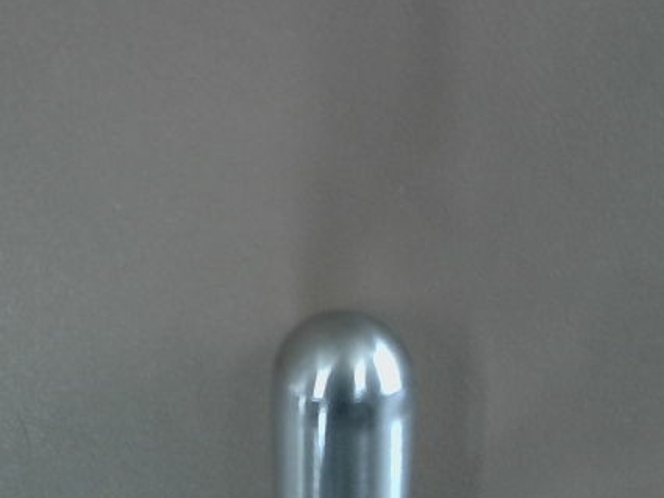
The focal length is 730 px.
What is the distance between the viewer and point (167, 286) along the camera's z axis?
136 millimetres

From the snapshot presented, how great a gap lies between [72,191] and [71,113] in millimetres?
14

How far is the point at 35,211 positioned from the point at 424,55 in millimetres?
74

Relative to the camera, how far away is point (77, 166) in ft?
0.410

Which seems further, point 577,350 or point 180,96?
point 577,350

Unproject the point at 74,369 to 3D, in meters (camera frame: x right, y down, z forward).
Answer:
(-0.051, 0.024, 0.143)

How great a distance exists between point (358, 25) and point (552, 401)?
8.4 centimetres

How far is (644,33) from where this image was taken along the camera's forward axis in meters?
0.120

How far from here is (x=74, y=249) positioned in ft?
0.432

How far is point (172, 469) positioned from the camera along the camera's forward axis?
0.506ft

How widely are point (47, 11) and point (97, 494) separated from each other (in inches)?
3.97

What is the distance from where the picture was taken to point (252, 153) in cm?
12.5

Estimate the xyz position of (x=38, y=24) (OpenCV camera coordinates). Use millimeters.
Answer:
(-48, -37, 114)

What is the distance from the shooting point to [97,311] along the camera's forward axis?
0.451ft

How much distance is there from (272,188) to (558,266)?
55 millimetres

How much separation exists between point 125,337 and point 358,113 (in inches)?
2.46

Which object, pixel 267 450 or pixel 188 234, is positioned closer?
pixel 188 234

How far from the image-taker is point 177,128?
0.123 m

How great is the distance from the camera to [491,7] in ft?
0.383

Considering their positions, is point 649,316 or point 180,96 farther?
point 649,316

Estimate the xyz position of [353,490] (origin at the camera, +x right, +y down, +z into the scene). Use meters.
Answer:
(0.004, 0.045, 0.138)
